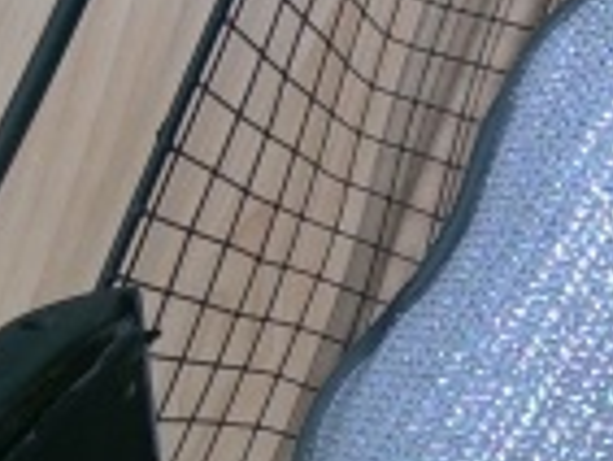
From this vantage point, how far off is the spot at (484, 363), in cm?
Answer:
19.9 cm.
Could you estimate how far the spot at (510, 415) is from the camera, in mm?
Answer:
193 mm.
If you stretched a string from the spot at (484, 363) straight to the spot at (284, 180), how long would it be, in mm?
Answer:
85 mm.
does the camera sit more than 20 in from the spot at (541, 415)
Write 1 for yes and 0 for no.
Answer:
0
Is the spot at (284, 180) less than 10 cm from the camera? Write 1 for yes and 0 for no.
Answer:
0
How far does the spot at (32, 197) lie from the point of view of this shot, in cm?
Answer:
30.7 cm.
